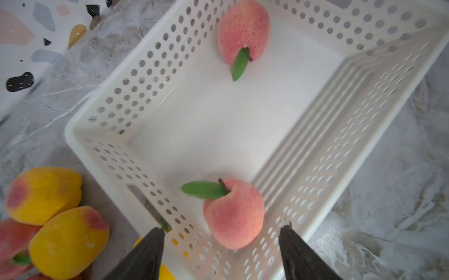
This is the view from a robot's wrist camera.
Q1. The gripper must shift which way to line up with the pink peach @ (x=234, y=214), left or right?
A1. Right

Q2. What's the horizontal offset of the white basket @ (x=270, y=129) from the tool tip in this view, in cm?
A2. Right by 6.9 cm

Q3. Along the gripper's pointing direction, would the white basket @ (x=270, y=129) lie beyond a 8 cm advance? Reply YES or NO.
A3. YES

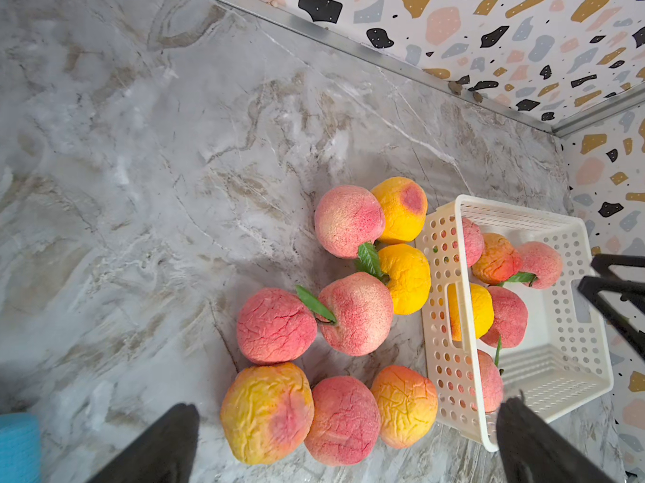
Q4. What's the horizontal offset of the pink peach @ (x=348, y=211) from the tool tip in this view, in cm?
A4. Right by 0.1 cm

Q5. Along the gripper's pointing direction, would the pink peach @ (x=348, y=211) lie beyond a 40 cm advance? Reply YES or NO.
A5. NO

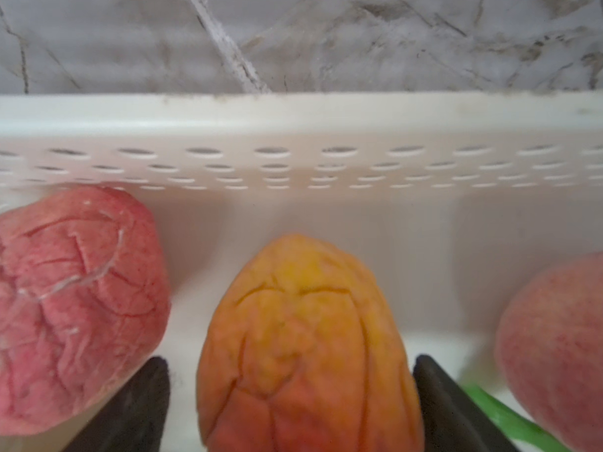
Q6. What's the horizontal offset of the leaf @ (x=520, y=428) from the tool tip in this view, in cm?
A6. Right by 7.4 cm

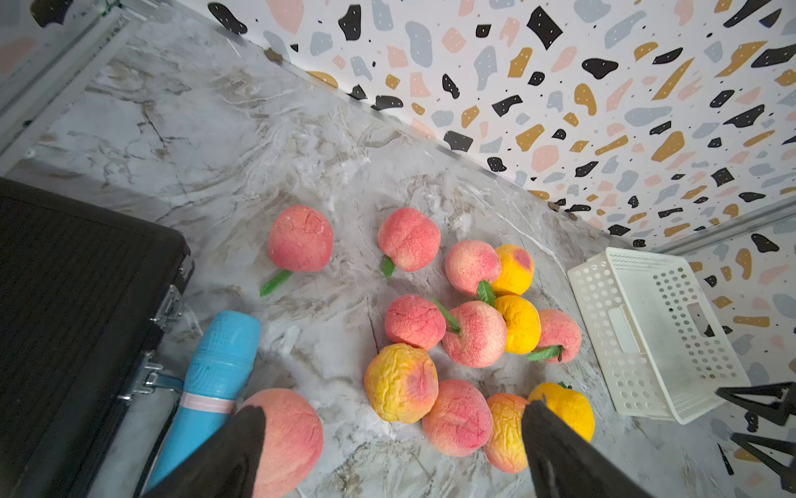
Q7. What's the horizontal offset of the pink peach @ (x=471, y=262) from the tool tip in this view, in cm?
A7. Right by 9.7 cm

